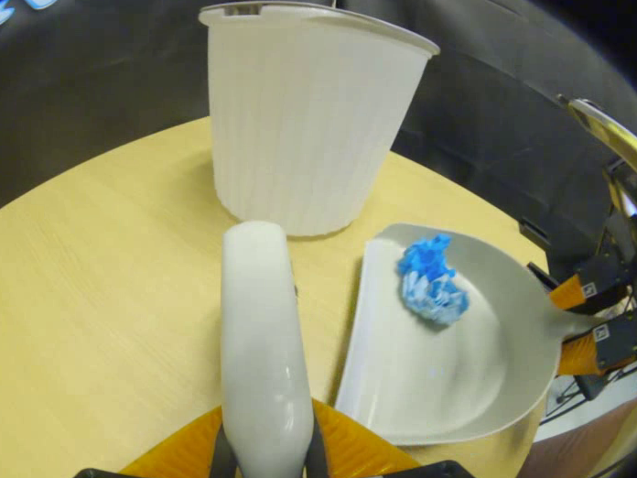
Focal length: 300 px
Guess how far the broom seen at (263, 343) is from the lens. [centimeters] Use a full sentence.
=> In this image, the depth of the broom seen at (263, 343) is roughly 10.7 centimeters.
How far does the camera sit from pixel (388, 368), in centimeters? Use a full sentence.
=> The depth of pixel (388, 368) is 20.6 centimeters.
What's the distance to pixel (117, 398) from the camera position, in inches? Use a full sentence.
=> Seen from the camera, pixel (117, 398) lies at a depth of 4.8 inches.
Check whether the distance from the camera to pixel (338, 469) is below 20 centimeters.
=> Yes
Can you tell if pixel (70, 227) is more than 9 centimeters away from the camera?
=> Yes
